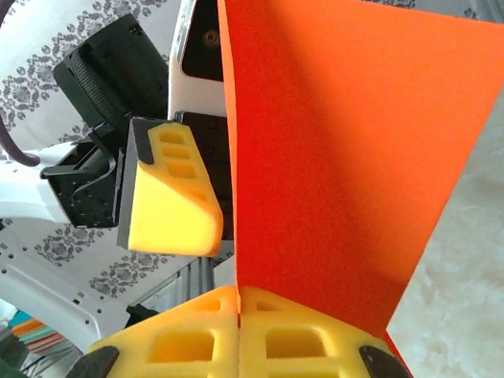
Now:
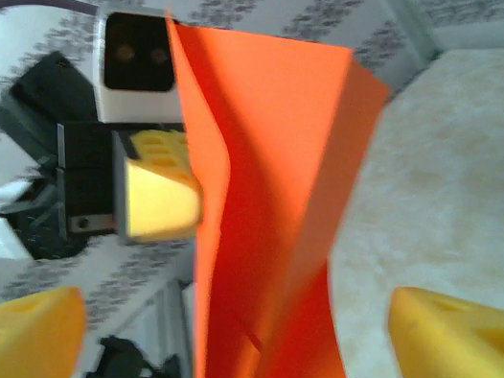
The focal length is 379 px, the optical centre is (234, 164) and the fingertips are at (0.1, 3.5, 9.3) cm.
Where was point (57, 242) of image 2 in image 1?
[99, 211]
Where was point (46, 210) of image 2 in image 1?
[91, 178]
